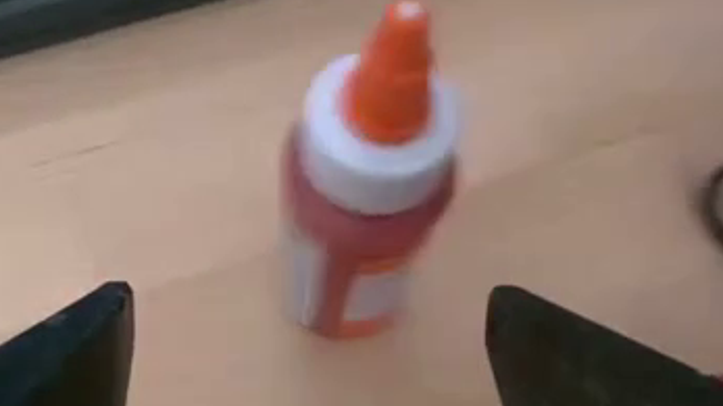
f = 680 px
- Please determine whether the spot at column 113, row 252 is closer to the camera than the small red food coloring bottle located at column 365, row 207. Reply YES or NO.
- NO.
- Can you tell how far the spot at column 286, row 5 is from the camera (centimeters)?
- 24.5 centimeters.
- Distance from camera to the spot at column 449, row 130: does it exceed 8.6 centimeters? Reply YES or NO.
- YES.
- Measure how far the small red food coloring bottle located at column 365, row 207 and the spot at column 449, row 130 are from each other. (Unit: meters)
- 0.020 meters.
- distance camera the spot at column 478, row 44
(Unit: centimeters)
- 24.6 centimeters.
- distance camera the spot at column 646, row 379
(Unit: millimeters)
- 74 millimeters.
